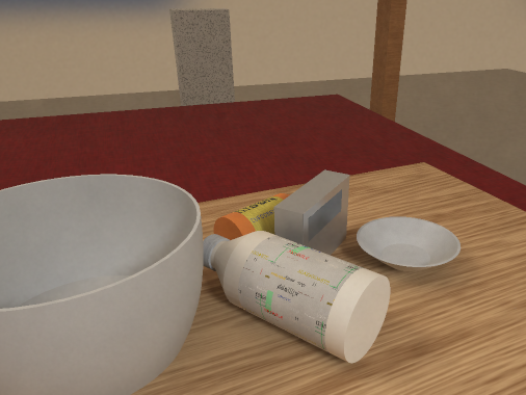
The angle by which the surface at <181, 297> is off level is 84 degrees.
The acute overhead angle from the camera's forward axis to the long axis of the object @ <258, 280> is 48 degrees.
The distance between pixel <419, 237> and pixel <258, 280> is 0.20 m.
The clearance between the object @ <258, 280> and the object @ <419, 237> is 0.05 m.
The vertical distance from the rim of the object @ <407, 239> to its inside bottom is 0.02 m.
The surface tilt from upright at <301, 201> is 90 degrees.
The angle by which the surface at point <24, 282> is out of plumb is 19 degrees.
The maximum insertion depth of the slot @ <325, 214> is 0.02 m.
